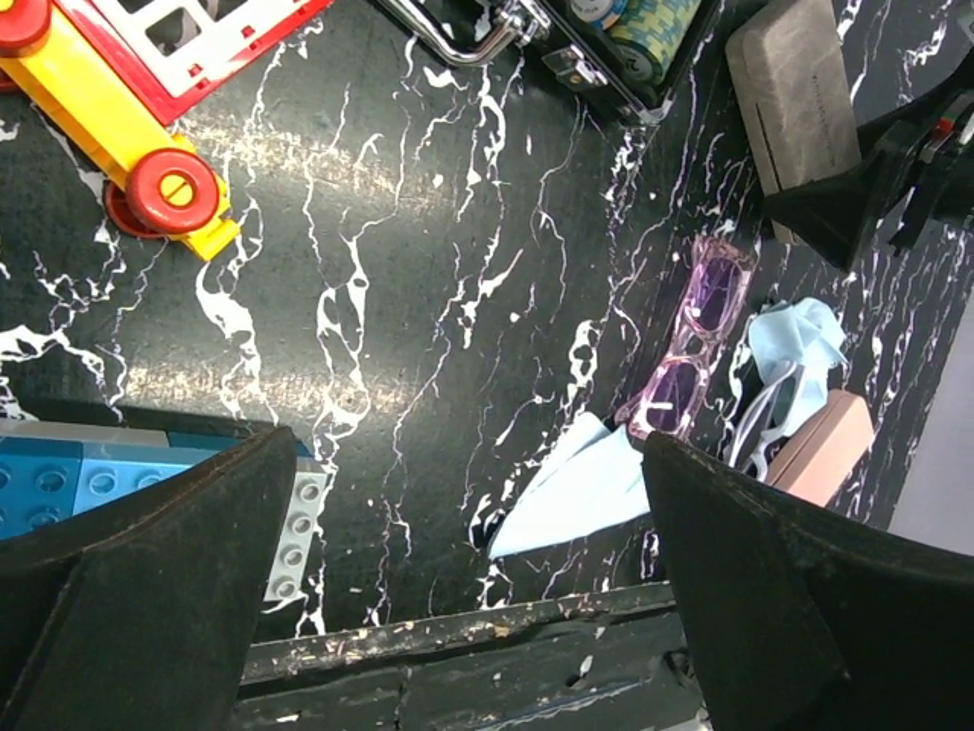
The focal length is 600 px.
[request] Looking at the gripper, is the grey-brown case at pixel 786,64 off to its left or its right? Use a full sentence.
[reply] In the photo, the grey-brown case at pixel 786,64 is found to the right of the gripper.
[request] How far ahead of the fingertips, in the direction they point, is the grey-brown case at pixel 786,64? Use a full sentence.
[reply] To be level with the grey-brown case at pixel 786,64, the gripper must still advance 11.8 inches.
[request] What distance is the light blue cloth at pixel 802,334 from the camera at? Use a full sentence.
[reply] The range from the camera to the light blue cloth at pixel 802,334 is 19.5 inches.
[request] How far must I translate sideways so my jaws align with the light blue cloth at pixel 802,334? Use a full sentence.
[reply] For the fingers to line up with the light blue cloth at pixel 802,334, the hand should shift 10.8 inches right.
